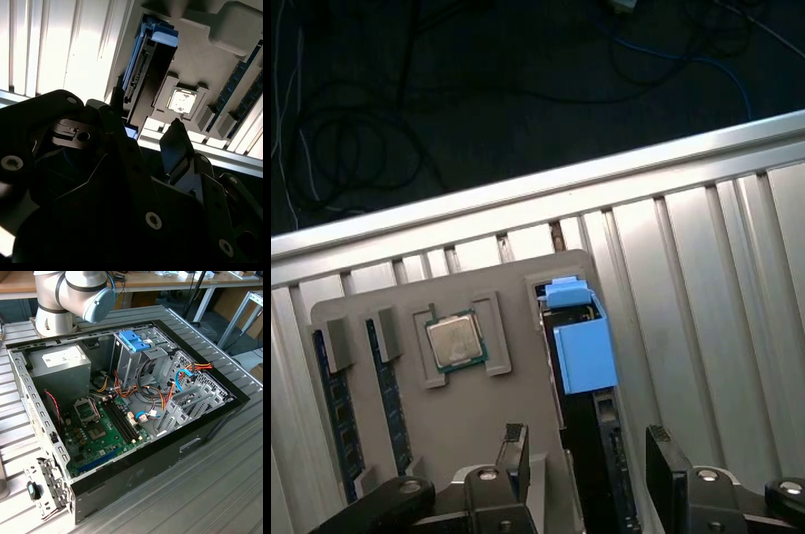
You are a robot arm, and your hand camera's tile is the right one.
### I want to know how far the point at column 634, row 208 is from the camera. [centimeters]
Approximately 32.5 centimeters

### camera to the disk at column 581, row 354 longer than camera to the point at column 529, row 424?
No

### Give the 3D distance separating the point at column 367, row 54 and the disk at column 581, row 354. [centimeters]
Approximately 127.0 centimeters

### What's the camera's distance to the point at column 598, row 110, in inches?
Approximately 45.8 inches

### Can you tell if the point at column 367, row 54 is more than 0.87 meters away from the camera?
Yes

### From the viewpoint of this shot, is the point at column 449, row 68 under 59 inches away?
Yes

